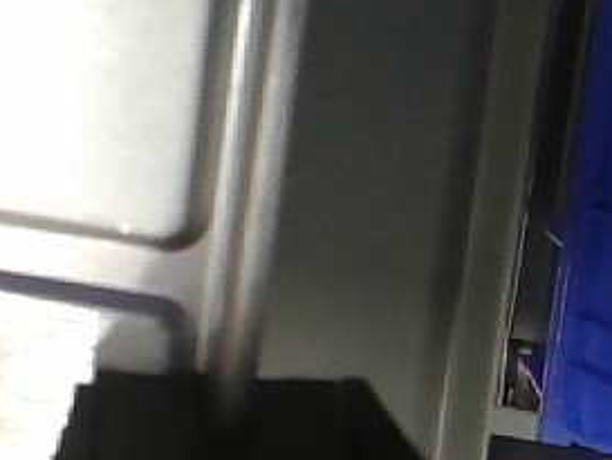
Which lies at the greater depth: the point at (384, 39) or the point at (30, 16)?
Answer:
point at (384, 39)
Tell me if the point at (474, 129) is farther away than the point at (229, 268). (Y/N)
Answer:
Y
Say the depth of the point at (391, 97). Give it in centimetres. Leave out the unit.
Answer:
28.9
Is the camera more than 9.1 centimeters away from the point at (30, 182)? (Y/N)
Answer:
Y
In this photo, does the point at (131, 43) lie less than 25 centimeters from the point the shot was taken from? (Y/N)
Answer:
Y
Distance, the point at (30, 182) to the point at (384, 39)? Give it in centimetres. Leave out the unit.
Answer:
17.7
